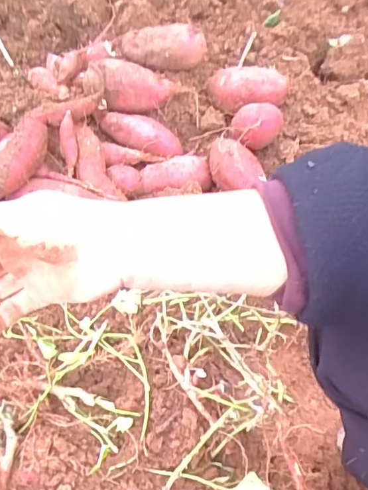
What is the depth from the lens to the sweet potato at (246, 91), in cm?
79.5
